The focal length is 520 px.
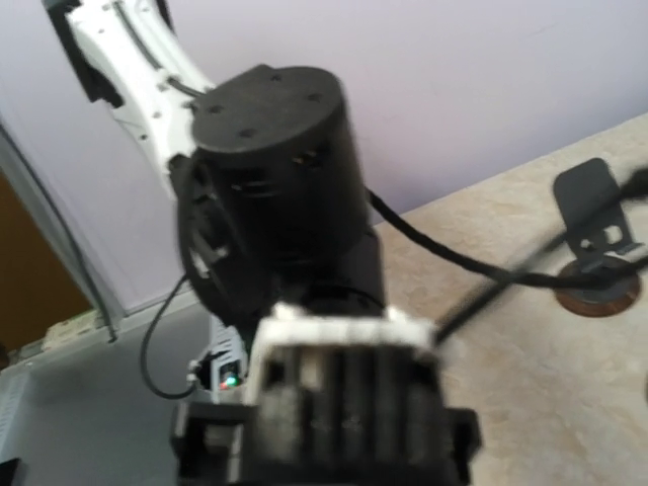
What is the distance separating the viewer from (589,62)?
74.6cm

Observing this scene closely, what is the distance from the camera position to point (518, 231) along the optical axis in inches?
24.92

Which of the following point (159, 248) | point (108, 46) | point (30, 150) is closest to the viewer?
point (108, 46)

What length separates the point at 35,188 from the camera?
66.3 centimetres

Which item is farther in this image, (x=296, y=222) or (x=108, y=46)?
(x=108, y=46)

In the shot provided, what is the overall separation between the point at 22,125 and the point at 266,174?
62.4cm

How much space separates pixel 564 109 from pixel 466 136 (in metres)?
0.18

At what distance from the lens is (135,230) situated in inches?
29.18

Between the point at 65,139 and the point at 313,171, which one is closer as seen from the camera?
the point at 313,171

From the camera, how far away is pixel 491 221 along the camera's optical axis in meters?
0.67

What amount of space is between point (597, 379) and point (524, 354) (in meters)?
0.07

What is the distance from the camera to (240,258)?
0.829ft

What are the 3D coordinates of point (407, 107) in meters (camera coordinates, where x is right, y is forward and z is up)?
(0.129, 0.735, 0.198)

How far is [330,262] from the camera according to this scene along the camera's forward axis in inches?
7.76

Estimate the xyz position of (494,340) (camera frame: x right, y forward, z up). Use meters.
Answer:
(0.179, 0.506, -0.099)

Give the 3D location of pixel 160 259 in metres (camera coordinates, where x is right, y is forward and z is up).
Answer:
(-0.243, 0.772, -0.025)

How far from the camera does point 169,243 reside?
76.2cm

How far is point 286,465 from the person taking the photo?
0.465 ft

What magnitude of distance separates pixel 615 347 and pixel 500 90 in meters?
0.45

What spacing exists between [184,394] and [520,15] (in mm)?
695

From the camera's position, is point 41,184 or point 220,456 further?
point 41,184

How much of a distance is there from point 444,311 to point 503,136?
1.188 feet

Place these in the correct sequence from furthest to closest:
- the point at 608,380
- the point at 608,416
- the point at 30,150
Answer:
1. the point at 30,150
2. the point at 608,380
3. the point at 608,416
